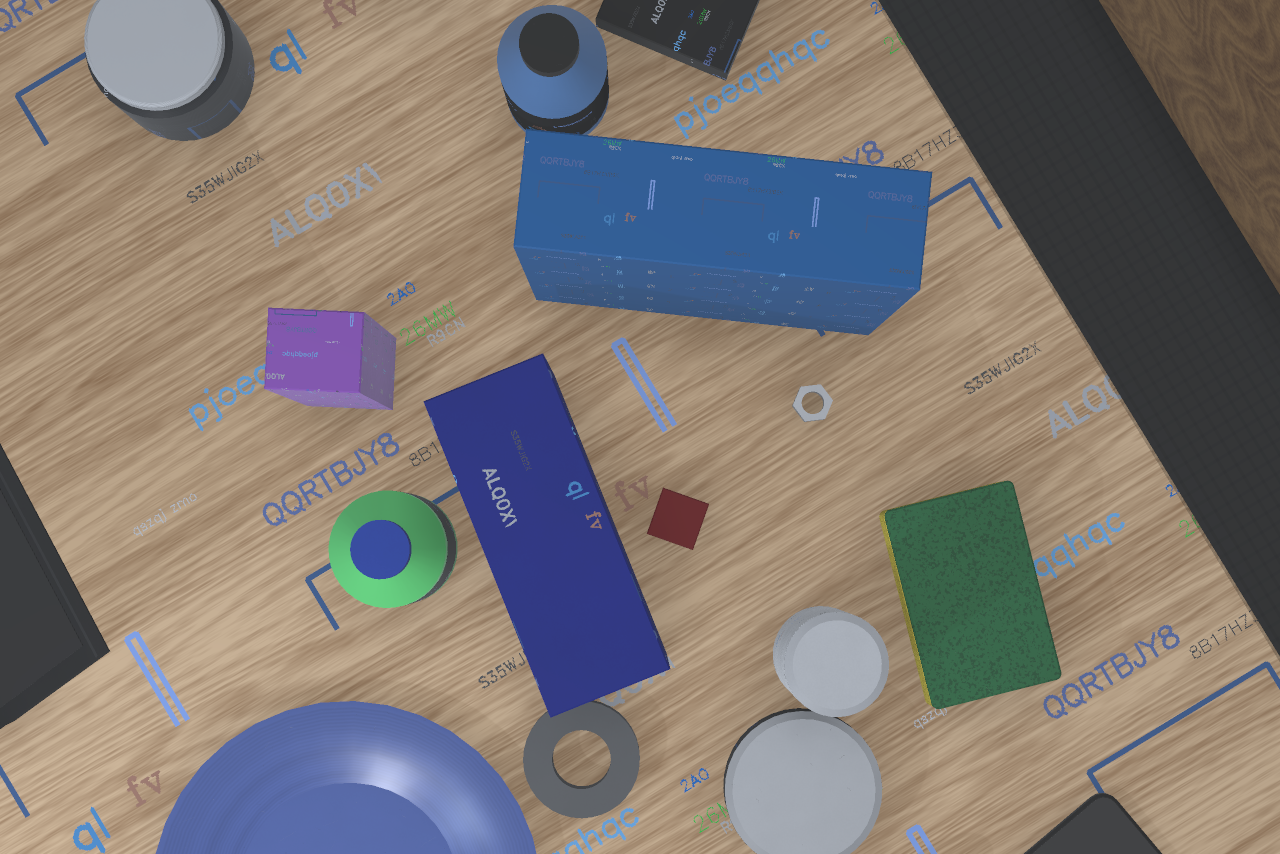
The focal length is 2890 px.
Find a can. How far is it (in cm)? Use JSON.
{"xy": [831, 661], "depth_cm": 146.0}
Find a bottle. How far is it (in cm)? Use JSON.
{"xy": [554, 70], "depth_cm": 144.1}
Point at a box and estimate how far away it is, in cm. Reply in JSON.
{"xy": [547, 535], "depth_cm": 140.0}
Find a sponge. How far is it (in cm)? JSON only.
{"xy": [970, 595], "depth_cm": 155.5}
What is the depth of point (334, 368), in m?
1.411
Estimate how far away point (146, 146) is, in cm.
160.4
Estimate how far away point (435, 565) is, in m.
1.493
